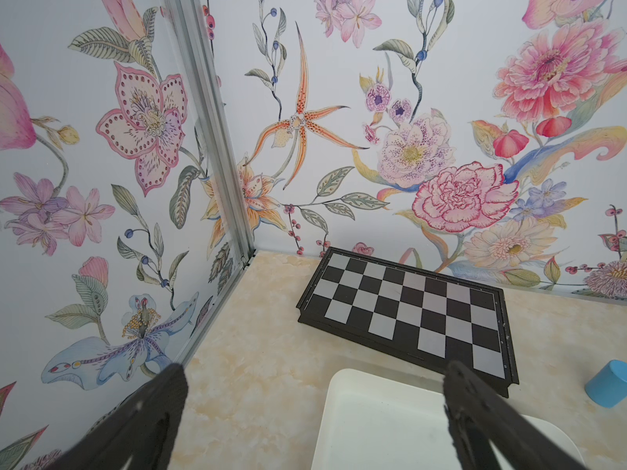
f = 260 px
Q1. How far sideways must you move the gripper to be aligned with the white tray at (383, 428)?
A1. Something like 3.3 inches to the right.

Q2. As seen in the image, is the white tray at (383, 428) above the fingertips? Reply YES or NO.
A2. NO.

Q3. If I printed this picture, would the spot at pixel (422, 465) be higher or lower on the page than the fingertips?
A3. In the picture, the spot at pixel (422, 465) appears lower than the fingertips.

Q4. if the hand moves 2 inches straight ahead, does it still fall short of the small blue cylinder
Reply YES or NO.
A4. YES

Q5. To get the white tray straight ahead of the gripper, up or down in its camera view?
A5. Needs to go down.

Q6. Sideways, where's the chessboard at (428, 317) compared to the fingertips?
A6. Probably 6.9 inches to the right.

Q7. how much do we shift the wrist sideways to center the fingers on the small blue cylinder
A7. Maybe 14.2 inches to the right.

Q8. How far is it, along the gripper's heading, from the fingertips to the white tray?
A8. Around 5.0 inches to go.

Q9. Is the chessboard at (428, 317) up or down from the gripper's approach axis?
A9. The gripper should go down.

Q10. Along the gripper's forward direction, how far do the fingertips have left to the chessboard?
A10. Something like 9.7 inches.

